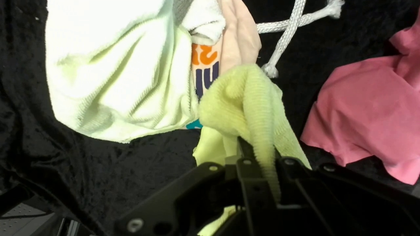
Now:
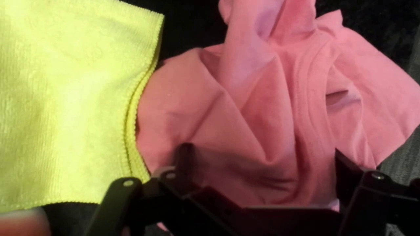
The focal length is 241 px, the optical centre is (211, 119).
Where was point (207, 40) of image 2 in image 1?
[369, 52]
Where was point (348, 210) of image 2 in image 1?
on the gripper
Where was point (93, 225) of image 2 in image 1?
on the gripper
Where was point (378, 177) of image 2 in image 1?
on the gripper
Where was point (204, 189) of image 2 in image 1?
on the gripper
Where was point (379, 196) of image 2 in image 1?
on the gripper
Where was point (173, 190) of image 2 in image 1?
on the gripper
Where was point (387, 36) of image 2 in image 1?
out of view
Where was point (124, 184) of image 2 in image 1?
on the gripper
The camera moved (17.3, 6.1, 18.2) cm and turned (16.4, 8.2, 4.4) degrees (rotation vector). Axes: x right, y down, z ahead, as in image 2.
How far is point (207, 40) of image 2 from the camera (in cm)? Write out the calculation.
In image 1: (369, 52)
Lens distortion: small
Corrected for the turn = (369, 52) rotated by (-16.4, -8.2, -4.4) degrees = (316, 116)
Parallax in x = 316 - 207 = 109 px
Pixels from centre = 316 - 211 = 105 px
Depth = (focal length * move right - pixels from centre * move ahead) / parallax = (241 * 17.3 - 105 * 18.2) / 109 = (4169.3 - 1911) / 109 = 2258.3 / 109 = 20.7 cm
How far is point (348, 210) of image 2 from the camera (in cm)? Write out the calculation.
In image 1: it moves with the camera, so can't triangulate
Depth ~ 8.5 cm
